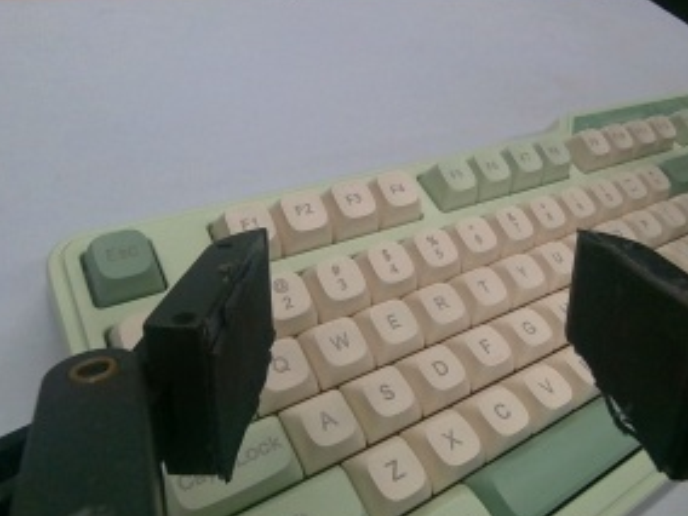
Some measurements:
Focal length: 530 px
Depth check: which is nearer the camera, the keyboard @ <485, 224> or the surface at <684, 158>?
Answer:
The keyboard @ <485, 224>
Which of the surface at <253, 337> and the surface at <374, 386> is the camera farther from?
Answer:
The surface at <374, 386>
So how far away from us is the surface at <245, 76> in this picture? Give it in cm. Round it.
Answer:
~29 cm
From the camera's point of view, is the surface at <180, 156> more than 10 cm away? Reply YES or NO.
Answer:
YES
